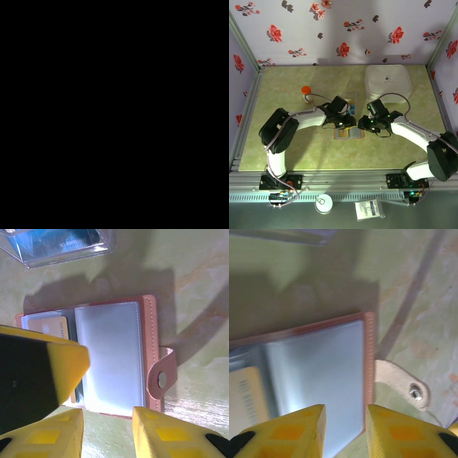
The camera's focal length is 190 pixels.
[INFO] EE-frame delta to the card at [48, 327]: left: 6 cm, then up: 1 cm, then forward: 10 cm
